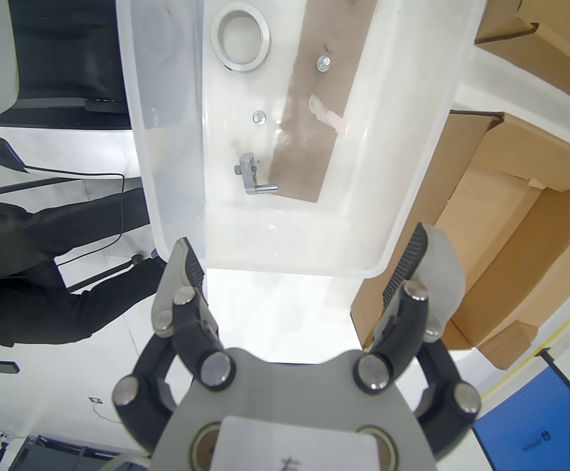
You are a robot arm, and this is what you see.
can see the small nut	Yes.
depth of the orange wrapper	No orange wrapper in view.
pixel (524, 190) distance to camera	26.8 cm.
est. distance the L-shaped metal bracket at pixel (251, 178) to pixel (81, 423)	413.8 cm.
